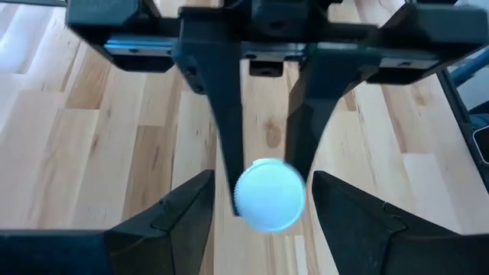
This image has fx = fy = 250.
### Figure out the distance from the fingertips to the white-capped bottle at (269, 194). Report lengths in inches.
0.3 inches

